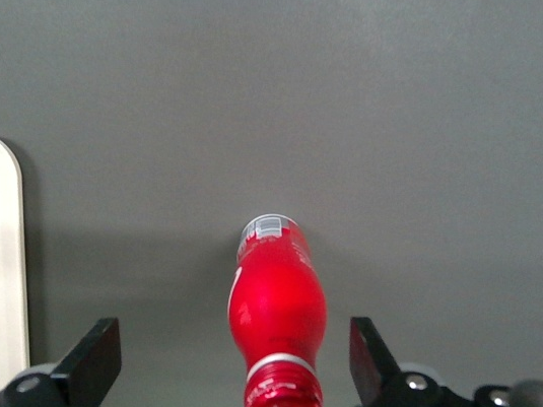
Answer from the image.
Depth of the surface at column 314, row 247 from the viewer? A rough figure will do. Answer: 30 centimeters, roughly.
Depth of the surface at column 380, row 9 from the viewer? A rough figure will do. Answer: 27 centimeters, roughly.
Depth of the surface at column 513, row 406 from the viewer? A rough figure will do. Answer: 9 centimeters, roughly.
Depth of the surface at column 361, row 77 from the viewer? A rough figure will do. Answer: 28 centimeters, roughly.
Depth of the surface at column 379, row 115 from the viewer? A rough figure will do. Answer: 29 centimeters, roughly.
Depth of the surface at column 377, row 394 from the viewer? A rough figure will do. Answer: 10 centimeters, roughly.
